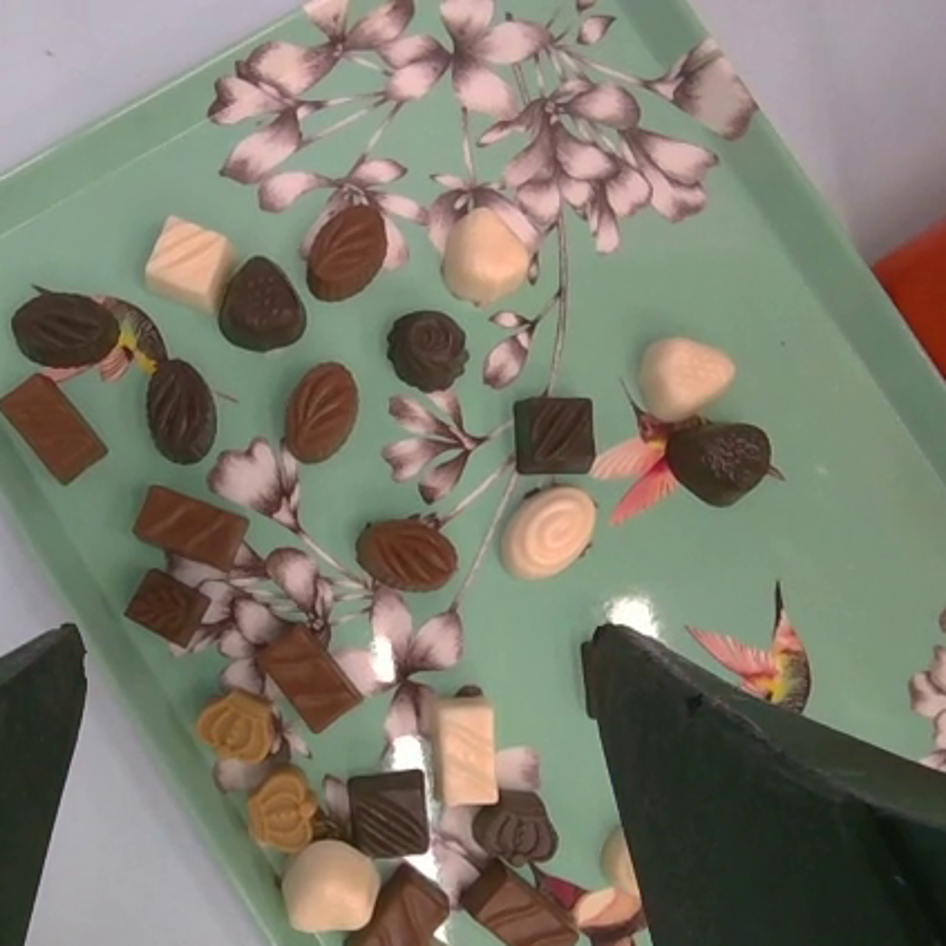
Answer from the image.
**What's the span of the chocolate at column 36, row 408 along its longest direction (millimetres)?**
36 mm end to end.

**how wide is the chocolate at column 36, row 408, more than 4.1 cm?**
no

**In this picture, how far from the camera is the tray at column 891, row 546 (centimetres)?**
Estimated at 32.1 cm.

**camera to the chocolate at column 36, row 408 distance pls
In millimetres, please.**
The camera is 299 mm from the chocolate at column 36, row 408.

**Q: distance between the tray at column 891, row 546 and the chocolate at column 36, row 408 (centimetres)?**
Looks like 31.2 cm.

